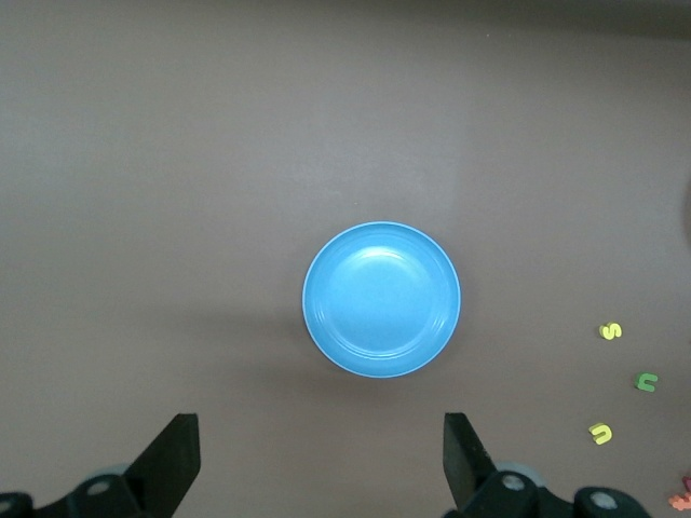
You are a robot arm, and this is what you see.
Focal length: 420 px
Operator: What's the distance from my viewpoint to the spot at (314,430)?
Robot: approx. 21.9 in
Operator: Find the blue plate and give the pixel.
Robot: (380,299)
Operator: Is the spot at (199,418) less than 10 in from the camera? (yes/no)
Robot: no
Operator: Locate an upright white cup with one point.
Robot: upright white cup not visible
